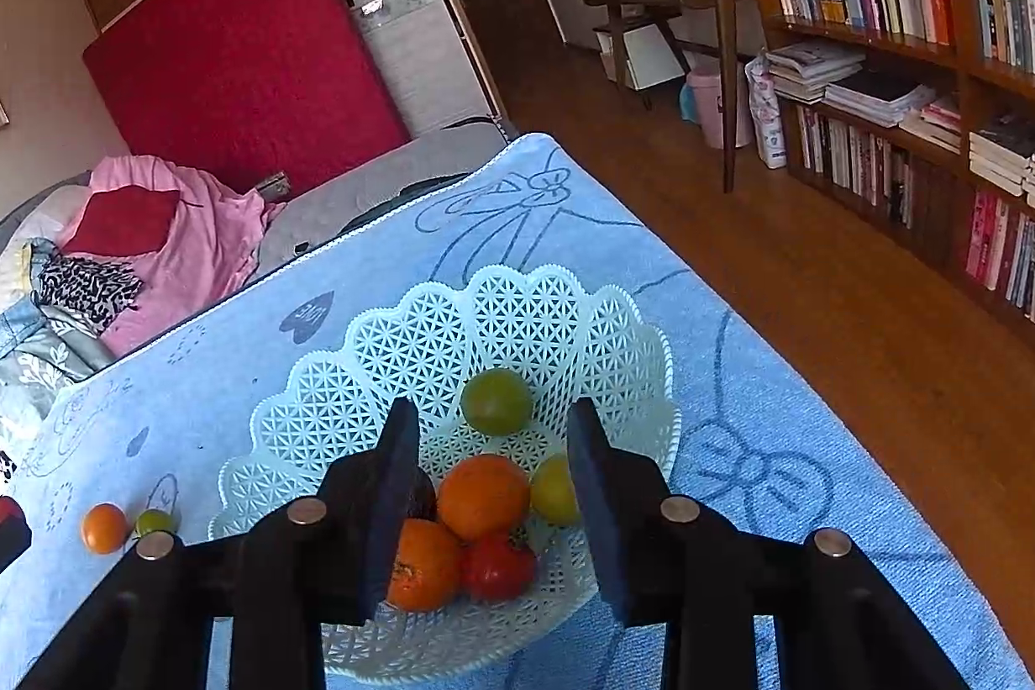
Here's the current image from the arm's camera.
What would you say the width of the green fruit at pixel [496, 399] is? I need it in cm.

I'd put it at 3.5cm.

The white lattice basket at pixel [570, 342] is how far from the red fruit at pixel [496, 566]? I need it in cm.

approx 12.0cm

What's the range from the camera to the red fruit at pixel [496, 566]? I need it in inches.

That's 6.6in.

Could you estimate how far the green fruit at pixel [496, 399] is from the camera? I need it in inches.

Maybe 9.5in.

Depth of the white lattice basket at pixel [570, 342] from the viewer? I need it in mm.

About 255mm from the camera.

